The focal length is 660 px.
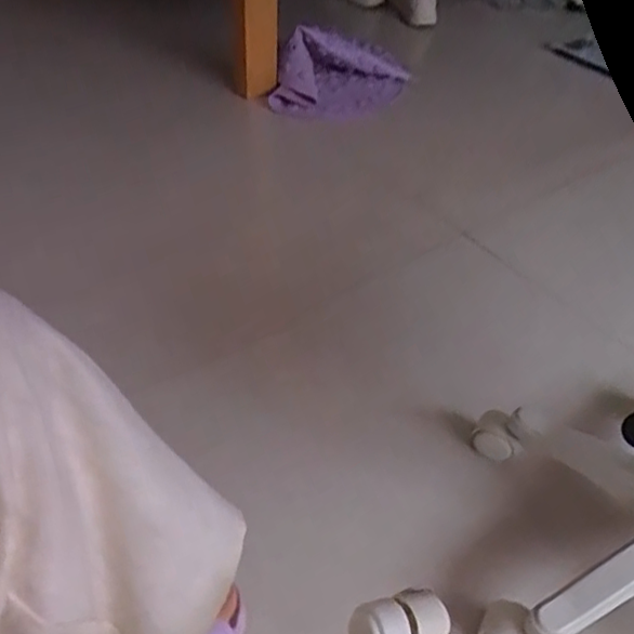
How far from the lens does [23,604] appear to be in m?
0.332

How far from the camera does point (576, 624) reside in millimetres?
589

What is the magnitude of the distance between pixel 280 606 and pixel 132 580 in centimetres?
31.4

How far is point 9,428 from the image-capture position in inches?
11.84

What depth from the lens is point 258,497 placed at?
0.724m

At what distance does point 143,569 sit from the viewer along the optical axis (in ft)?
1.320

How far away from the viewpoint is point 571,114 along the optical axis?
1779 mm

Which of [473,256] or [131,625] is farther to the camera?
[473,256]

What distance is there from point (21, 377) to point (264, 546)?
45.1 cm

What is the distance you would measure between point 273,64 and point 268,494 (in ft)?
3.450

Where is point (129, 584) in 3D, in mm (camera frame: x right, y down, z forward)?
(-115, 164, 407)

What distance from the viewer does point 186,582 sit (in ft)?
1.387

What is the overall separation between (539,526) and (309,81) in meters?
1.086

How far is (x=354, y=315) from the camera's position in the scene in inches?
48.74

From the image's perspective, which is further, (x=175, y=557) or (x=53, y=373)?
(x=175, y=557)

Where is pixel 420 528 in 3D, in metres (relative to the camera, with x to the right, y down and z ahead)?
(0.114, 0.234, 0.735)

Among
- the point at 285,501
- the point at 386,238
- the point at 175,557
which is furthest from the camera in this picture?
the point at 386,238

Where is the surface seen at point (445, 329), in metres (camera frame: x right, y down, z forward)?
(0.245, 0.024, 1.268)

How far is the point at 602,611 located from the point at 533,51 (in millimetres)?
1500

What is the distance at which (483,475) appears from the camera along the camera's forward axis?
79.2cm

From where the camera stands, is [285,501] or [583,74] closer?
[285,501]

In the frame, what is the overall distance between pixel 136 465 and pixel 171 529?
5.5 cm

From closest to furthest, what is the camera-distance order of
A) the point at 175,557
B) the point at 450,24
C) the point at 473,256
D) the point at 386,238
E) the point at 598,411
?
1. the point at 175,557
2. the point at 598,411
3. the point at 473,256
4. the point at 386,238
5. the point at 450,24
